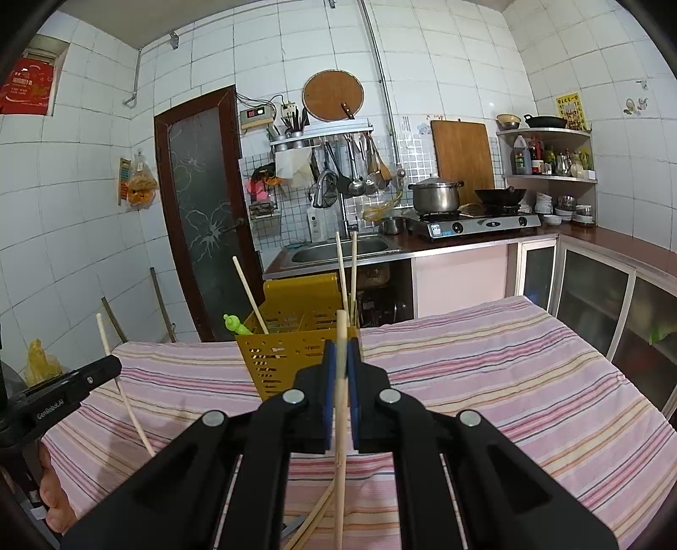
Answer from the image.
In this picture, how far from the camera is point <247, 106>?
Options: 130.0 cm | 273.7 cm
130.0 cm
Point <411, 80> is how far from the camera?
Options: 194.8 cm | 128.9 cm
128.9 cm
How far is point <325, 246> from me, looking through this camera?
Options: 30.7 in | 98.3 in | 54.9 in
54.9 in
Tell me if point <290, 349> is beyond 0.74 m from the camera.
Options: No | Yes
No
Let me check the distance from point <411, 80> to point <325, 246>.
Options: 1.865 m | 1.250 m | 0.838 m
1.250 m
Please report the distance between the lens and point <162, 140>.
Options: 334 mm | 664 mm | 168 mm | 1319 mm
1319 mm
